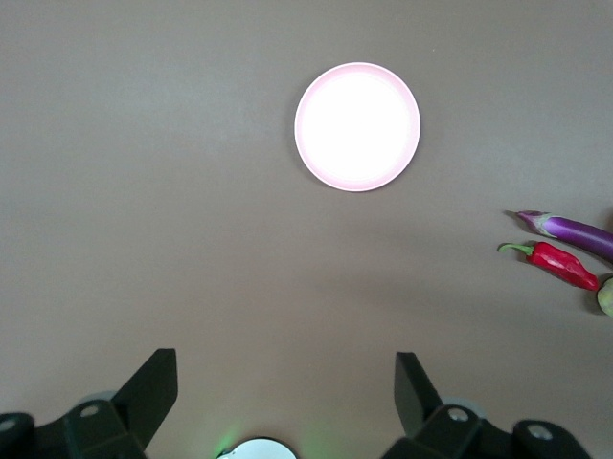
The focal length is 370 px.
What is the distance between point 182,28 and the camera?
591 mm

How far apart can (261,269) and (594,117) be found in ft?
1.99

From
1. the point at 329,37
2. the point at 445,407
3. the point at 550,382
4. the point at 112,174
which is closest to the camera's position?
the point at 445,407

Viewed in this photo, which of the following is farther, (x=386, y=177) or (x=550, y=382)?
(x=550, y=382)

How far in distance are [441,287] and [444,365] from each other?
152 millimetres

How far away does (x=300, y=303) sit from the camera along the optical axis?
667 mm

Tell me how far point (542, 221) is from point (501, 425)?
0.39m

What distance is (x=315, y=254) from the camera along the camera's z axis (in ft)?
2.13

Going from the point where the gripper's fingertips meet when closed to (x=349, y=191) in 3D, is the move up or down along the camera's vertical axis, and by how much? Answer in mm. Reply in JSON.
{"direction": "up", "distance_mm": 133}

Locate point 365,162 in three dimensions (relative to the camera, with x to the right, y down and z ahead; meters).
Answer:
(0.092, -0.118, 0.610)

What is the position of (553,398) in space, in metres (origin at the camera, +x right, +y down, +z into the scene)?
(0.453, 0.307, 0.684)

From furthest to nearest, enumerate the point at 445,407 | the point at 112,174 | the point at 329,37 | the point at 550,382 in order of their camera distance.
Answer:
the point at 550,382, the point at 112,174, the point at 329,37, the point at 445,407

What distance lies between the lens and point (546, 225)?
0.60 meters

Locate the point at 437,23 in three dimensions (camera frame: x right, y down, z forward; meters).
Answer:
(0.201, -0.332, 0.580)

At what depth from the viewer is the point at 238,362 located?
0.69 meters

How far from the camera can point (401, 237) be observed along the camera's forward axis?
64.1 centimetres

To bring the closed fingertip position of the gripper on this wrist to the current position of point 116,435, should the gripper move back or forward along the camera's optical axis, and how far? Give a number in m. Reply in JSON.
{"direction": "back", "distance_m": 0.075}

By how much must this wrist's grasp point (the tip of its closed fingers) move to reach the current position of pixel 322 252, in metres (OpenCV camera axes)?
(0.033, -0.029, 0.486)

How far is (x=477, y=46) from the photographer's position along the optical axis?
0.58 meters

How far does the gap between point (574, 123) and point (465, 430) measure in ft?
2.23

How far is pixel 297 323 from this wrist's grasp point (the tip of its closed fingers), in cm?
52.0

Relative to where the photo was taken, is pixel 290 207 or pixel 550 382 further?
pixel 550 382

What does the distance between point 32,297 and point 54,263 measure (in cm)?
8.3

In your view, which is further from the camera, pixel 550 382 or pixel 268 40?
pixel 550 382

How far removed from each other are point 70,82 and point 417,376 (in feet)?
2.34

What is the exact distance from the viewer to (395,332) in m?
0.67

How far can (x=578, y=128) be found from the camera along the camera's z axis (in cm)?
60.4
